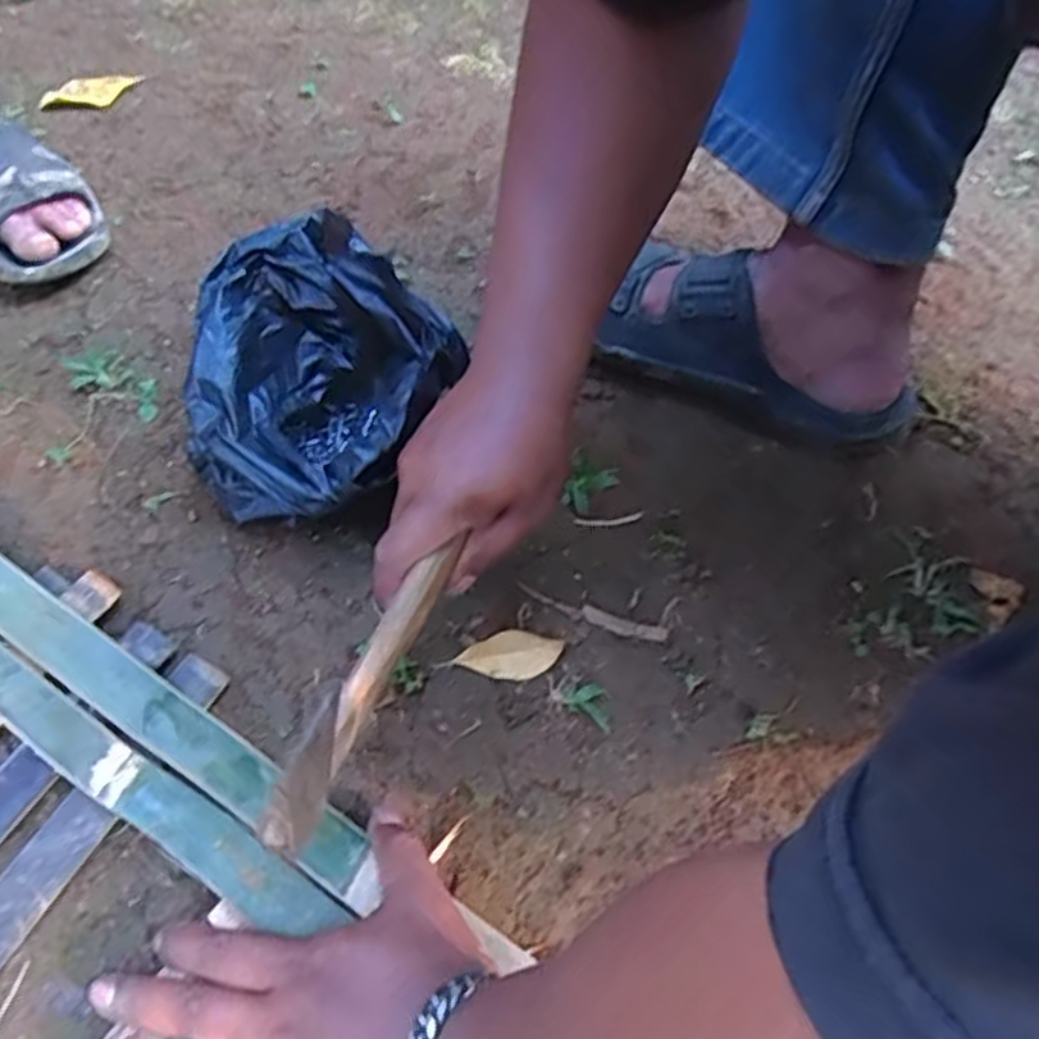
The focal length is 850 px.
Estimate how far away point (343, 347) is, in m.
0.473
